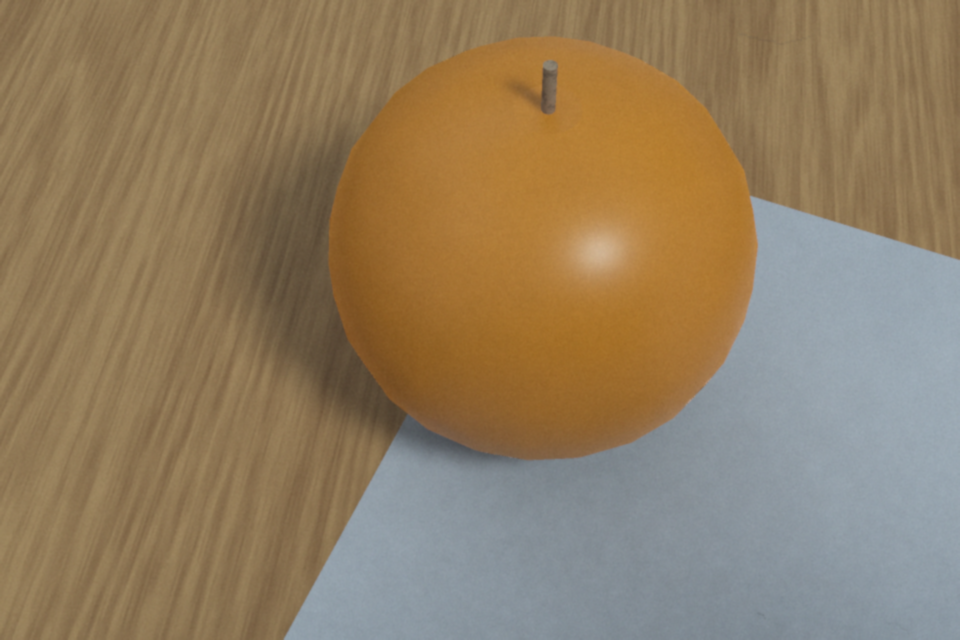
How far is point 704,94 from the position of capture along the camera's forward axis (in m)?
0.336

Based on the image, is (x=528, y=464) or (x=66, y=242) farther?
(x=66, y=242)

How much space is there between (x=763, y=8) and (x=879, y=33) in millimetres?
31

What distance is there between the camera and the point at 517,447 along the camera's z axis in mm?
240

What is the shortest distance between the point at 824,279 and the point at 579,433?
0.095 meters

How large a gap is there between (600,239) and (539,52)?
42 mm

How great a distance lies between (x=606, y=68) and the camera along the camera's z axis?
23.5 cm

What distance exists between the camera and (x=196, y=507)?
0.876 feet

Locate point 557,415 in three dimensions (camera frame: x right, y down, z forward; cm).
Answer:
(1.4, 1.7, 22.9)

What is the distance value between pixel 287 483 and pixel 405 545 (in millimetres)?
29

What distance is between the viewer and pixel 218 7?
35.7 cm

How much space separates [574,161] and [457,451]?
79mm

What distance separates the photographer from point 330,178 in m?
0.320

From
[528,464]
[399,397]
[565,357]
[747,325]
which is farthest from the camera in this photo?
[747,325]

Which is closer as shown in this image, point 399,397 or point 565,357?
point 565,357

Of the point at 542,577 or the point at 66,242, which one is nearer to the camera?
the point at 542,577

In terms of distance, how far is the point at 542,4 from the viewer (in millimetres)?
357

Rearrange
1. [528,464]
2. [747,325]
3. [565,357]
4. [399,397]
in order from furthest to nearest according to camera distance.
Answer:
[747,325] > [528,464] > [399,397] > [565,357]

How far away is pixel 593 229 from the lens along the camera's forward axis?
0.217 m

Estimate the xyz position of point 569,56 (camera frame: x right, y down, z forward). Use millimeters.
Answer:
(16, -48, 237)

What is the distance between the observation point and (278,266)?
0.997 feet

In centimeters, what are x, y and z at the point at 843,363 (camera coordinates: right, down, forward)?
(8.0, 1.0, 28.7)

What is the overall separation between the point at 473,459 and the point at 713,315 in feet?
0.219
